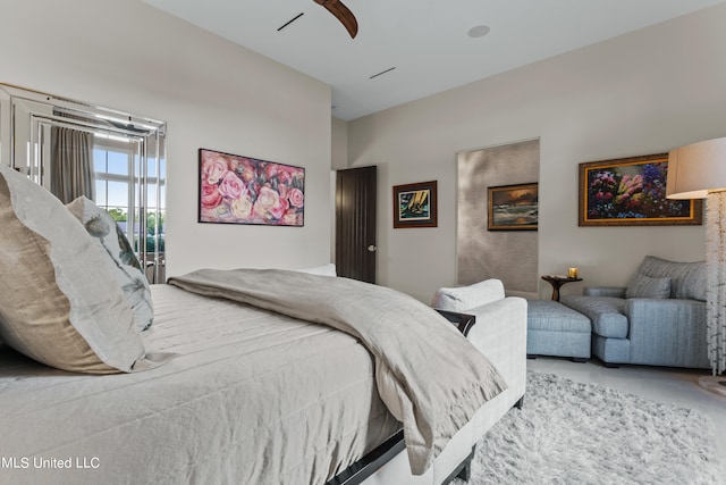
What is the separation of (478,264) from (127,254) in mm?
5027

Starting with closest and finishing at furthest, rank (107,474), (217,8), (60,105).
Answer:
1. (107,474)
2. (60,105)
3. (217,8)

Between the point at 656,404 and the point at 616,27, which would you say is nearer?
the point at 656,404

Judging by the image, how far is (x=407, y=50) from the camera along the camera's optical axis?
3904mm

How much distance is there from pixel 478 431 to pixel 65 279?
1554mm

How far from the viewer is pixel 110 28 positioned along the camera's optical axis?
2.93 meters

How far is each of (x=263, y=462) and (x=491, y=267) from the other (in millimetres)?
5184

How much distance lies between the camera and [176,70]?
10.9 ft

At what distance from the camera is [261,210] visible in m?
3.98

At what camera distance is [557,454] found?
5.23ft

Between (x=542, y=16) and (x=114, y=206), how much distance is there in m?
4.32

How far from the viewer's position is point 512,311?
6.15 feet

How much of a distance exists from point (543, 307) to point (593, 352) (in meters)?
0.53

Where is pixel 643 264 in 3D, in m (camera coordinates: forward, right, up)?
(3.38, 2.77, -0.21)

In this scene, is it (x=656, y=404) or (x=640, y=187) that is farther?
(x=640, y=187)

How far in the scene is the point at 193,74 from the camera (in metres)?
3.44

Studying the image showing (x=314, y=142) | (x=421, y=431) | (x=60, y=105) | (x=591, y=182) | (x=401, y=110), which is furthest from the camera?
(x=401, y=110)

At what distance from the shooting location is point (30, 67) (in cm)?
258

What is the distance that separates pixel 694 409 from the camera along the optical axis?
2061 mm

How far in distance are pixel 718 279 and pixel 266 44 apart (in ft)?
15.0

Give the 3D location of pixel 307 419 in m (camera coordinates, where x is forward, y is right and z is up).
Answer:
(0.78, -0.13, -0.40)

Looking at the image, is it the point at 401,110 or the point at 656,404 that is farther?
the point at 401,110

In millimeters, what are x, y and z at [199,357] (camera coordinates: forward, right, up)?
(809, -388, -271)
